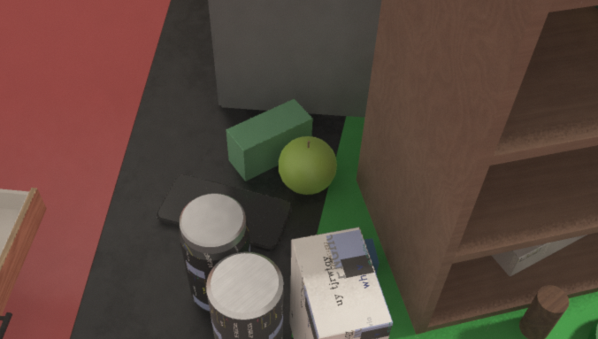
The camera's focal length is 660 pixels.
**Camera distance of the cylinder located at (x=543, y=312)?**
Roughly 0.624m from the viewpoint.

**Camera distance of the block located at (x=266, y=138)?**
Roughly 0.759m from the viewpoint.

**Camera distance of the can located at (x=247, y=312)?**
Roughly 0.546m from the viewpoint.

**Camera distance of the jar located at (x=210, y=238)?**
Roughly 0.584m from the viewpoint.

**Camera distance of the spot at pixel (x=287, y=27)?**
Roughly 0.759m from the viewpoint.

**Camera distance of the spot at pixel (x=17, y=283)?**
Roughly 1.435m from the viewpoint.

**Compared with the spot at pixel (x=201, y=281), is the spot at pixel (x=539, y=98) closer to the camera?**
yes

